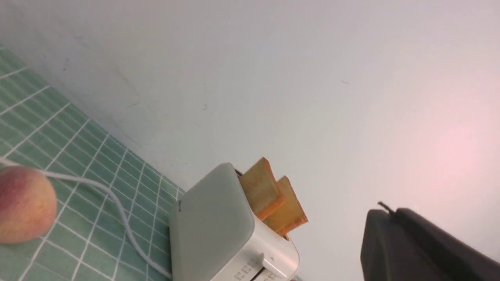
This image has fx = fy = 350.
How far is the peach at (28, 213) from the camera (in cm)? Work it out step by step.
Real span ≈ 7.2 cm
Edges: (28, 167), (28, 240)
Span in the image = 240 − 167 = 73 px
Distance from the camera = focal length × real span / span in the image = 350 × 7.2 / 73 = 34.5 cm
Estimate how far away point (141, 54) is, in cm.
70.4
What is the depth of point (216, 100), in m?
0.772
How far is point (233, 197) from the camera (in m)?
0.524
